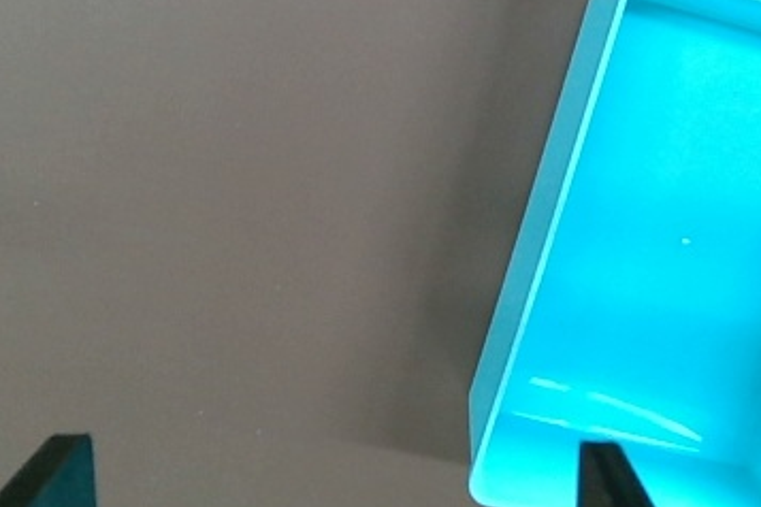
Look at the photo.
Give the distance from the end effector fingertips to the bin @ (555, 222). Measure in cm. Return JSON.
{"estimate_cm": 30.4}
